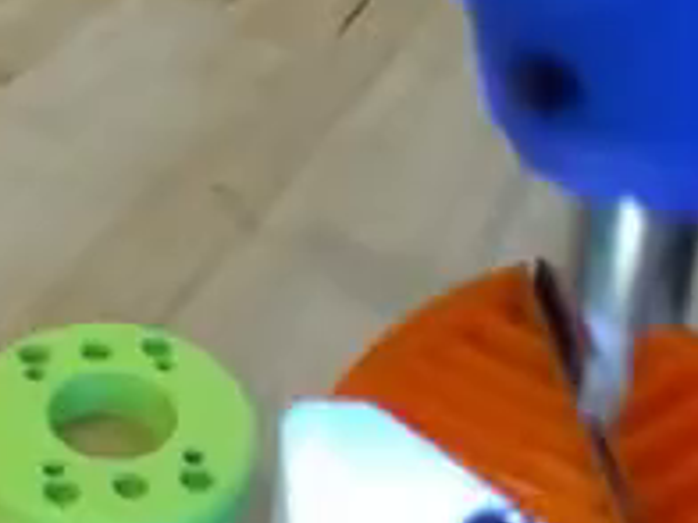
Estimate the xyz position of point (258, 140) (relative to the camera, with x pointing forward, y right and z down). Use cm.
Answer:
(55.7, -4.0, -5.2)

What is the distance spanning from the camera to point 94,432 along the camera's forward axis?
39.0 cm

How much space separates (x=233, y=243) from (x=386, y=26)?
225 millimetres

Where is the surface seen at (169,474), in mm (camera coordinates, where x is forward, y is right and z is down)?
(360, -51, 60)

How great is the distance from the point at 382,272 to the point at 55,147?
0.478 feet

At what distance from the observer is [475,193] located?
553mm

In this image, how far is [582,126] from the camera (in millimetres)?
97

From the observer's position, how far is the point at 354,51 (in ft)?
2.116

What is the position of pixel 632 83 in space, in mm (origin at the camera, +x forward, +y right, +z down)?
(93, 20, -13)

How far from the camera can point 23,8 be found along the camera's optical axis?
0.622 meters

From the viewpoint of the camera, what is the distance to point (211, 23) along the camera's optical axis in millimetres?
645

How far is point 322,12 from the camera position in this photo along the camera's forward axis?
2.212ft

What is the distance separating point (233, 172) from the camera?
532mm

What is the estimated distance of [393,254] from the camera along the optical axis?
50.4cm

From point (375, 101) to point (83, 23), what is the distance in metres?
0.148
